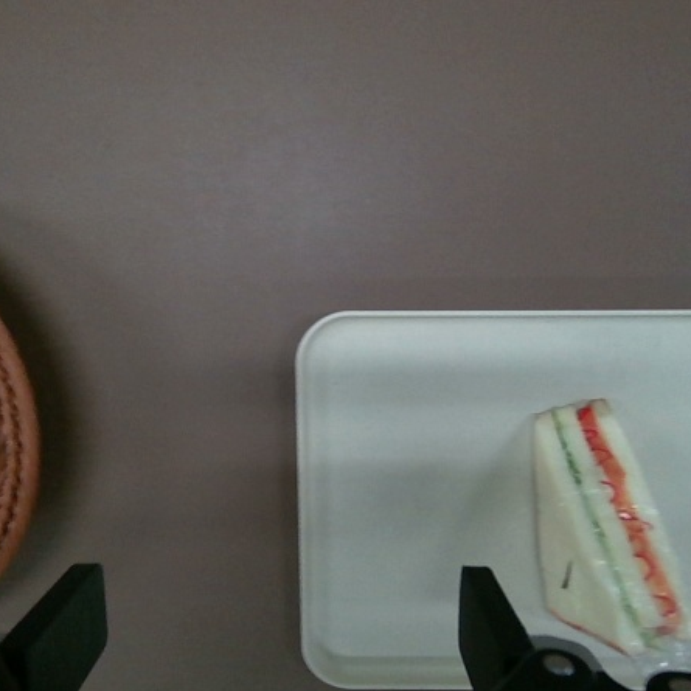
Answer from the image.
The cream tray at (421, 466) has a depth from the camera of 40.2 cm.
Ignoring sideways offset, the sandwich at (607, 520) is ahead of the fingertips along the approach axis by 17.0 cm.
For the fingers to line up with the sandwich at (607, 520), the hand should shift 17.0 cm right.
Relative to my fingers, the cream tray at (421, 466) is on my right.
